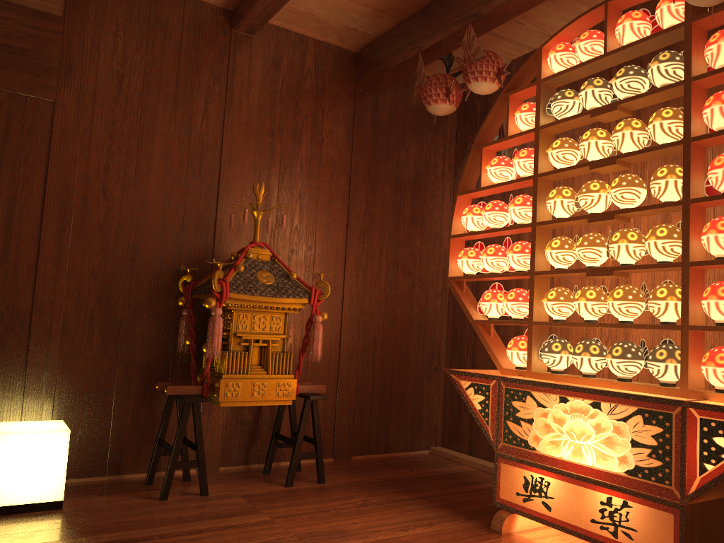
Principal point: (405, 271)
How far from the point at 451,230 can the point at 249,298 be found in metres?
1.09

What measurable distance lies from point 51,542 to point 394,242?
2474 mm

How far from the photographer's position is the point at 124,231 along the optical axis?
3129 millimetres

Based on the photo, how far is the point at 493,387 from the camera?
8.96 ft

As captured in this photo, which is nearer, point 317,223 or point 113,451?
point 113,451

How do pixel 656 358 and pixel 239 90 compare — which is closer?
pixel 656 358

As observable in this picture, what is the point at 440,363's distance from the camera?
4202mm

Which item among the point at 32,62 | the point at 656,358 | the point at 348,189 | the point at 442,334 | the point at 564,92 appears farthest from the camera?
the point at 442,334

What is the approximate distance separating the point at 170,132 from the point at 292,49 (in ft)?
3.00

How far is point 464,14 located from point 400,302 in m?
1.79

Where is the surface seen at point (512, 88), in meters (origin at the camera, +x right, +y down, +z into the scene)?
(0.52, -0.89, 3.05)

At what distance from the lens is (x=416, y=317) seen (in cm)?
411

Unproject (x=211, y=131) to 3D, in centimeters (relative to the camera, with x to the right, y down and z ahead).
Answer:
(-106, -76, 340)

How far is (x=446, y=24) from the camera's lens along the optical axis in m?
3.17

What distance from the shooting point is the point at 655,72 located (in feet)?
7.68

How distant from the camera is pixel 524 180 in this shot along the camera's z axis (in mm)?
2872

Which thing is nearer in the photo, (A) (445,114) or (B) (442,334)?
(A) (445,114)

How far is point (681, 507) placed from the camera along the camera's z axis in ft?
6.46

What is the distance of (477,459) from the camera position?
3.79 meters

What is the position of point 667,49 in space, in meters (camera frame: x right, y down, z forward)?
(1.27, -1.08, 3.04)

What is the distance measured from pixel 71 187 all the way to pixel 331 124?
58.9 inches

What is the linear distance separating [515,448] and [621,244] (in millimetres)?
934

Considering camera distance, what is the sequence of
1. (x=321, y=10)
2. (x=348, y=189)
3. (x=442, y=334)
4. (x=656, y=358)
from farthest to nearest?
(x=442, y=334) → (x=348, y=189) → (x=321, y=10) → (x=656, y=358)
